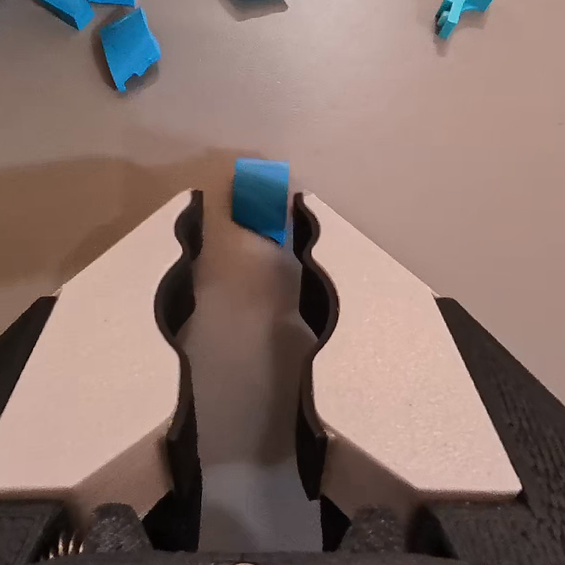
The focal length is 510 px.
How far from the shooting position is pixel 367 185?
6.28 inches

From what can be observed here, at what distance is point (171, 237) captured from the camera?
0.109 metres

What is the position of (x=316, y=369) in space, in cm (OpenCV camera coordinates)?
(0.5, 1.3, 8.2)

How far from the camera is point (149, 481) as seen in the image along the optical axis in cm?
7.2

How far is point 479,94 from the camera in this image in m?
0.170

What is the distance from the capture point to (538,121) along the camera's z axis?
0.557 ft

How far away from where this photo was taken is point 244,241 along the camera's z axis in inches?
5.97

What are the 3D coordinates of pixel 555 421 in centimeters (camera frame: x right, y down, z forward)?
(3.8, 1.9, 7.6)

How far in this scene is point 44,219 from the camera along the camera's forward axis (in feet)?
0.481

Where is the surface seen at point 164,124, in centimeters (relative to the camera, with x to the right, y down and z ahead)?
(-3.8, -5.2, 15.7)

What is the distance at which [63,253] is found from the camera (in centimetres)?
14.5

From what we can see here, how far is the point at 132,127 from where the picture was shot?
0.155 meters
